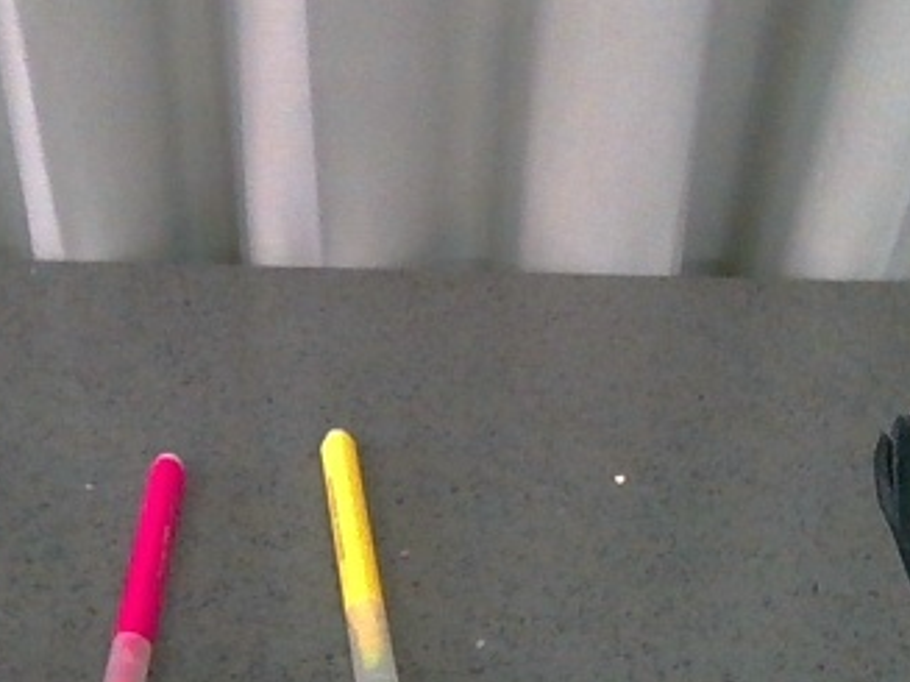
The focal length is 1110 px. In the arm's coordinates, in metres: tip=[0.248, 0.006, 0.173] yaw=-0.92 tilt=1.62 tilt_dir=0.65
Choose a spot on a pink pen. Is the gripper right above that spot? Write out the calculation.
Pink pen: pixel (143, 591)
Going straight down, the gripper lands: below the picture
Offset right in the picture ≈ -0.086 m
Offset up in the picture ≈ 0.234 m
Picture right, in the arm's axes = (cos(yaw), sin(yaw)) = (cos(-0.92), sin(-0.92)) = (0.606, -0.796)
Picture up, in the arm's axes = (-sin(yaw), cos(yaw)) = (0.796, 0.606)
Move = offset right × picture right + offset up × picture up = -0.086 × (0.606, -0.796) + 0.234 × (0.796, 0.606) = (0.134, 0.210) m
New position = tip + move = (0.248, 0.006) + (0.134, 0.210) = (0.382, 0.216) m
Distance to move = √(0.134² + 0.210²) = 0.249 m
Lined up (within 0.02 m)? 0.249 ≥ 0.02, so no
